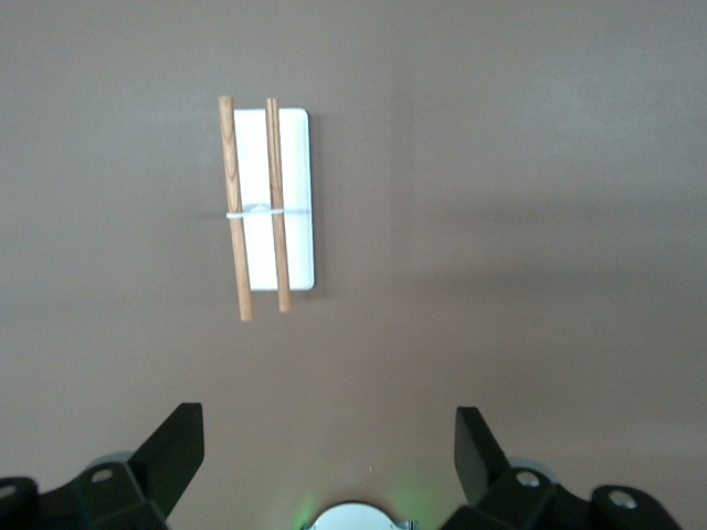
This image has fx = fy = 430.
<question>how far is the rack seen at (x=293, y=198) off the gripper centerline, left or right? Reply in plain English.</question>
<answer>7.5cm to the left.</answer>
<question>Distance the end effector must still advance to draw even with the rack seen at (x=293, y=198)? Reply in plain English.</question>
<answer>Approximately 42.0cm.</answer>
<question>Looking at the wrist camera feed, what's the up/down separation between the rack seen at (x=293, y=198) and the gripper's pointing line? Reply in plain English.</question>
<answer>Jog 12.1cm up.</answer>
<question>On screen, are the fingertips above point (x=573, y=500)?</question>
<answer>Yes.</answer>
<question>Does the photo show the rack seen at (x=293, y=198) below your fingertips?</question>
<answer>No.</answer>
